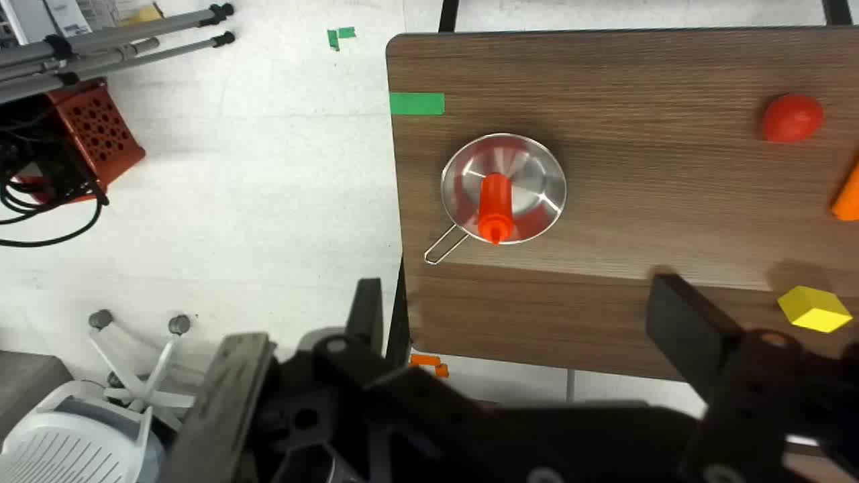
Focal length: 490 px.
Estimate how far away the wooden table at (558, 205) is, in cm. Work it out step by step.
Actual size ≈ 45.9 cm
Opposite edges: (400, 208), (830, 201)
Size in pixels = √((830 − 400)² + (208 − 201)²) = 430 px
Depth = focal length × actual size / size in pixels = 490 × 45.9 / 430 = 52.3 cm
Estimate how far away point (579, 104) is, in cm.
49.9
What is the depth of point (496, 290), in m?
0.66
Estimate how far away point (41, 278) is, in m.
1.98
